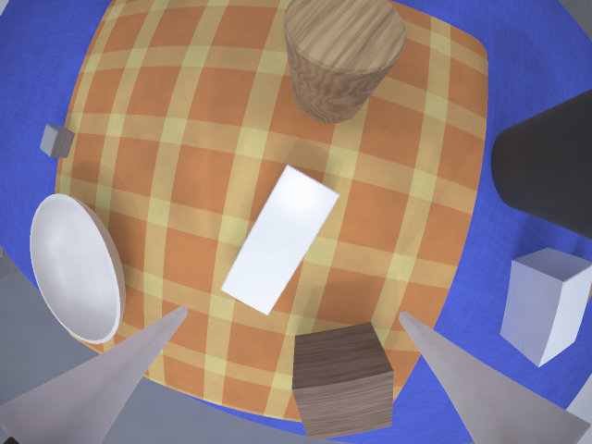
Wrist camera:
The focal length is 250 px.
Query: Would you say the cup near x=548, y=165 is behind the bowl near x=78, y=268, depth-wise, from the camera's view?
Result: no
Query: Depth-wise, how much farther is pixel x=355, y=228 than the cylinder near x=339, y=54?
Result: Roughly 3.1 inches.
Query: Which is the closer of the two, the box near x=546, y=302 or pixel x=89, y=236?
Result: The nearer one is the box near x=546, y=302.
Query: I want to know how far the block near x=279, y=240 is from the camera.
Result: That's 4.8 inches.
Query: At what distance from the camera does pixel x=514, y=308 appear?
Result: Pixel x=514, y=308 sits about 5.5 inches away.
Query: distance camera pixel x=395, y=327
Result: It's roughly 6.1 inches from the lens.
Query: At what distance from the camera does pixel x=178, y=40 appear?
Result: About 5.1 inches from the camera.
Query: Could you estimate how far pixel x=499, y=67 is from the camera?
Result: I'd say 5.0 inches.
